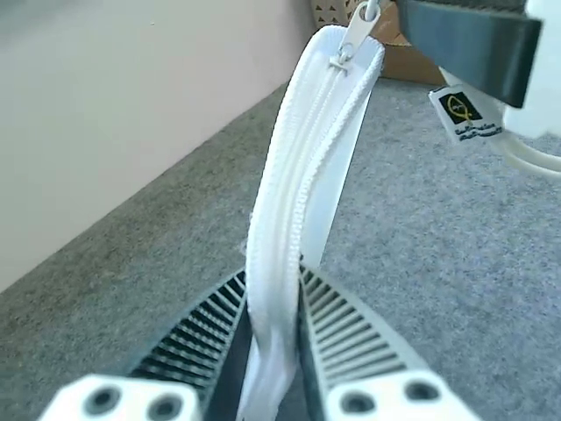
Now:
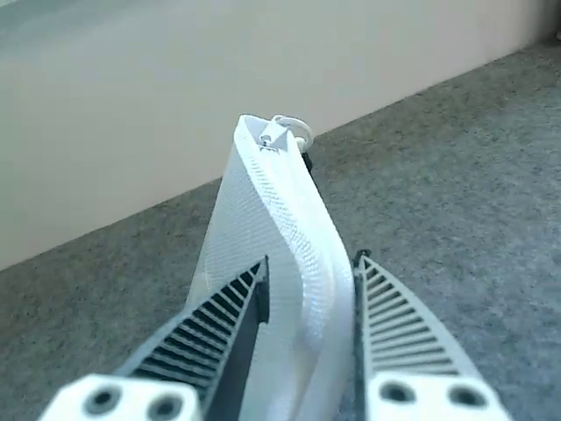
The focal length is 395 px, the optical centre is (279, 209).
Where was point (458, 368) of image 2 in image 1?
on the gripper
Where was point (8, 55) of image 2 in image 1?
out of view
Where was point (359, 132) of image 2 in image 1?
[174, 180]
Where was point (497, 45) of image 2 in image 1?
[276, 74]
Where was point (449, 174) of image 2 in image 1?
hidden
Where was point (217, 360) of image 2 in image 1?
on the gripper
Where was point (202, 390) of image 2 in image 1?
on the gripper
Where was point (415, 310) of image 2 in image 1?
on the gripper
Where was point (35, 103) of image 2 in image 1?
out of view
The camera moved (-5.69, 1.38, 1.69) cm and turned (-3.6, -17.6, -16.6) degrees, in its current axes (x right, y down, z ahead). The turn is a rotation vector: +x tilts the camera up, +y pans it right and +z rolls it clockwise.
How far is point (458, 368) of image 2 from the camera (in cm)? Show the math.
In image 1: it moves with the camera, so can't triangulate
Estimated depth ≈ 7.9 cm
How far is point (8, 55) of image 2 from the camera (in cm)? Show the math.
In image 1: out of view, so can't triangulate
Estimated depth ≈ 35.4 cm
